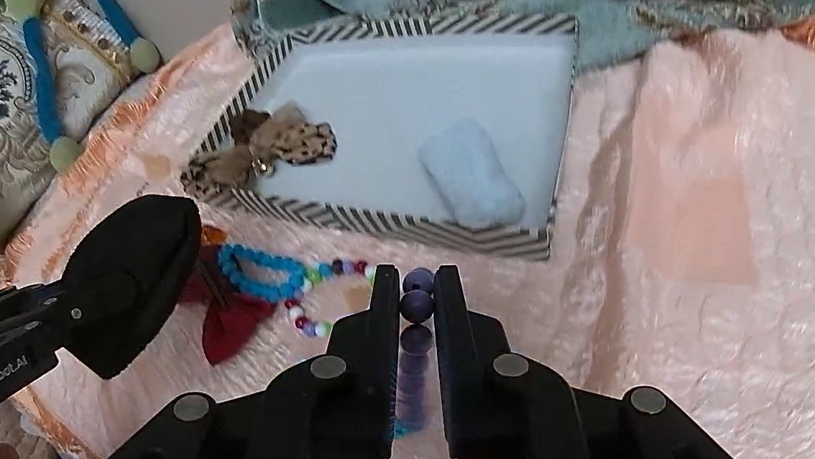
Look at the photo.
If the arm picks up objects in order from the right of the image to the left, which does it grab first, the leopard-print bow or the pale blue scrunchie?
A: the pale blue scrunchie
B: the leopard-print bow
A

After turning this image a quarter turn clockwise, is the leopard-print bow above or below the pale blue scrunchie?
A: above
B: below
A

